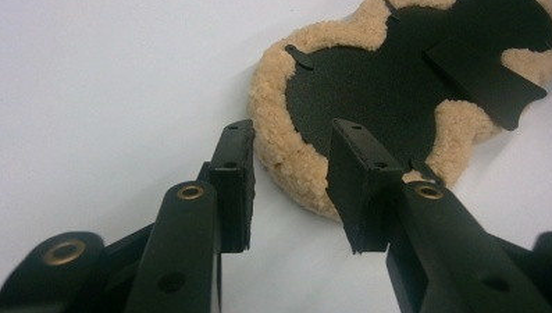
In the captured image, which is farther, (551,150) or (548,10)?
(548,10)

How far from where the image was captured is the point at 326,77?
0.183 m

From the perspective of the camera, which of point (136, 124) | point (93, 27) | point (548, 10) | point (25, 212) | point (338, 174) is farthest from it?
point (548, 10)

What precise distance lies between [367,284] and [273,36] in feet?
0.584

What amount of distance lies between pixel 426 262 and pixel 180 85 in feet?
0.563

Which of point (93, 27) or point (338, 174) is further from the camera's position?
point (93, 27)

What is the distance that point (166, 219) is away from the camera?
0.068 metres

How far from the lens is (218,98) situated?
0.192 meters

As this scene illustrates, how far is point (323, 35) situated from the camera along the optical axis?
0.195 metres

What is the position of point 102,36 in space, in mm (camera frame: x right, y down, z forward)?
(-114, -79, 196)

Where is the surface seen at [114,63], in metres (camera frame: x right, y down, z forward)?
(-0.102, -0.059, 0.188)

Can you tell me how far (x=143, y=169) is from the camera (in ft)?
0.530

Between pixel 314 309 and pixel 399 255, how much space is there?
0.089 m

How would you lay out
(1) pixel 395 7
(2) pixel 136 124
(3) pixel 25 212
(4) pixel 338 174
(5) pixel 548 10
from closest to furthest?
(4) pixel 338 174
(3) pixel 25 212
(2) pixel 136 124
(1) pixel 395 7
(5) pixel 548 10

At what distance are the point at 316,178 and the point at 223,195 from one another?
0.246 feet

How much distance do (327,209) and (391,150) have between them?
0.160 ft

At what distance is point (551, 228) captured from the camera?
0.638 ft

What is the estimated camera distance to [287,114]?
16.5 cm

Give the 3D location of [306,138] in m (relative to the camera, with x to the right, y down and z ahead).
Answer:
(0.016, -0.010, 0.161)

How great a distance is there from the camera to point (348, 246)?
16.4 cm

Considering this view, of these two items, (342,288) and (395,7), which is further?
(395,7)

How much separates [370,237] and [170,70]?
16.5cm

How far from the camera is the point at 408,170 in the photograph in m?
0.162
